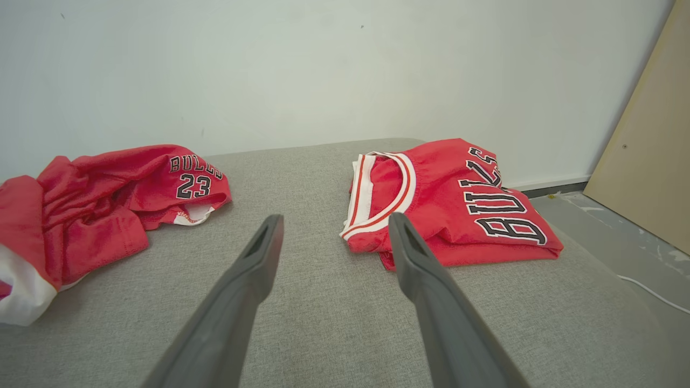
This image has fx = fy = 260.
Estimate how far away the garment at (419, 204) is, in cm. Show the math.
Actual size ≈ 19.4 cm
Endpoints: (348, 209), (525, 197)
Size in the image = √((525 - 348)² + (209 - 197)²) = 177 px
Depth = focal length × actual size / size in the image = 260 × 19.4 / 177 = 28.5 cm
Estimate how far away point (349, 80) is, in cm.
61.1
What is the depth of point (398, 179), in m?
0.300
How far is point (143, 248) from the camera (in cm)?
24.7
